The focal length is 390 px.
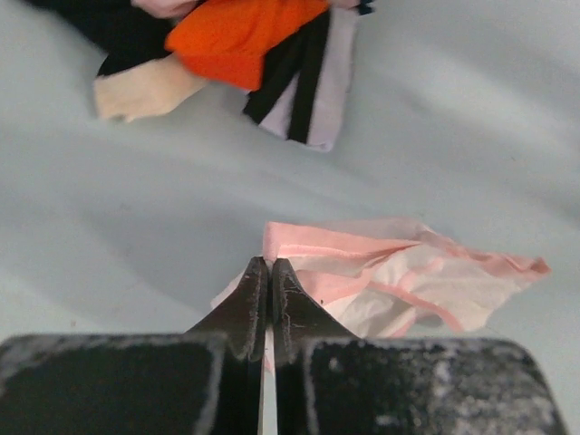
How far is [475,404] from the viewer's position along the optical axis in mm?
32

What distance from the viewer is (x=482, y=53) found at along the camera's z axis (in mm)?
385

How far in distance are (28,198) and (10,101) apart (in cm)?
9.2

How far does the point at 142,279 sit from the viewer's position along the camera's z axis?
0.321m

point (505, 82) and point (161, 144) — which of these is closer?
point (161, 144)

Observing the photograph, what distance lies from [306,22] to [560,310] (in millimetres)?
327

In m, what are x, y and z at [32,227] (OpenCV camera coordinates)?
(-0.219, 0.009, 0.321)

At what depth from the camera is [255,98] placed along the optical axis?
0.328 m

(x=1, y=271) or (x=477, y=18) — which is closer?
(x=1, y=271)

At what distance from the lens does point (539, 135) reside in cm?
37.4

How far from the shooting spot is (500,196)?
360mm

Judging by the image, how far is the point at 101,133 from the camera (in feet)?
1.115

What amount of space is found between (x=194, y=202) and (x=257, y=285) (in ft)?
0.785

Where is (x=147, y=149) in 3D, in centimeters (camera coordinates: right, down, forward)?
(-12.7, -6.1, 34.1)

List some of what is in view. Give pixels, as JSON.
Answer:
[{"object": "pink cloth", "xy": [406, 276]}]

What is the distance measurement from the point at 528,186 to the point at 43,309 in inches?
17.22

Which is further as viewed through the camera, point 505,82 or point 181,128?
point 505,82

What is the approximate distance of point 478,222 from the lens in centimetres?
35.4
